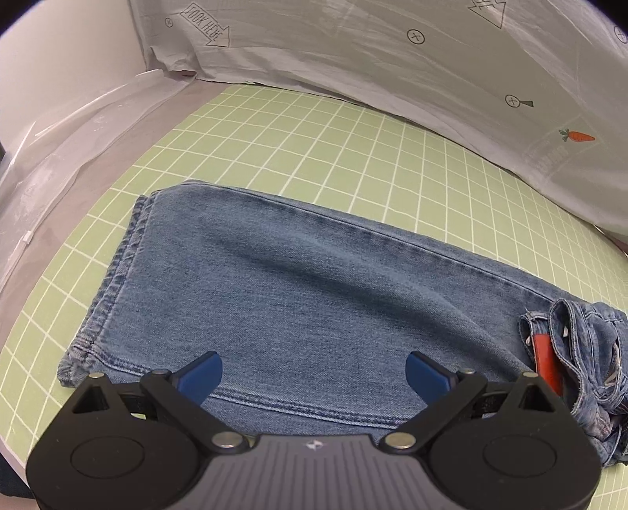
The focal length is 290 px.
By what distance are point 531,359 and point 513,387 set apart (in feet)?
0.712

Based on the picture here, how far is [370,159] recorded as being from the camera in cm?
36.5

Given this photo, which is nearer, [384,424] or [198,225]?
[384,424]

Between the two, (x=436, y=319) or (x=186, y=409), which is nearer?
(x=186, y=409)

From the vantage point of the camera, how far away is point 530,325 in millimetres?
232

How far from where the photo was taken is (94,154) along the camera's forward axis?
0.316m

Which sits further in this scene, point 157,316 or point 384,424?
point 157,316

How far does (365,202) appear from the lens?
31.8 cm

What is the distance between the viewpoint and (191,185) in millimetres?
253

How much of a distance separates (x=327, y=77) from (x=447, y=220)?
343mm

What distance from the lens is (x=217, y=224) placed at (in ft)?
0.813

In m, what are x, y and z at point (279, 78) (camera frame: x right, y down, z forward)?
(-0.068, -0.388, 0.447)

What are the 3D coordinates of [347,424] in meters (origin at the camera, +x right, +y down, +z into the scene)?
(0.022, 0.098, 0.186)

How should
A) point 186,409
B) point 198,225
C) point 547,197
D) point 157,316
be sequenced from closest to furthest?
point 186,409 < point 157,316 < point 198,225 < point 547,197

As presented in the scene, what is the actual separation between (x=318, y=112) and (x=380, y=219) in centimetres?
24.6

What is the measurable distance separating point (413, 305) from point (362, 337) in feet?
0.162

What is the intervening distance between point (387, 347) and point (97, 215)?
0.343 meters

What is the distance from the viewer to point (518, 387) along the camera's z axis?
0.074m

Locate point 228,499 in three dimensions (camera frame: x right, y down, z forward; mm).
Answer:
(-16, 39, 41)

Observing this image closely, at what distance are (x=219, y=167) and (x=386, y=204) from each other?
0.671 ft

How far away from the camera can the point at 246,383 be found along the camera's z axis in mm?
196

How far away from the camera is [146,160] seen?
320 mm

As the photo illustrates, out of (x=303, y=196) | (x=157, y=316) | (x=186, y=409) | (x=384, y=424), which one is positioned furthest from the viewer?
(x=303, y=196)
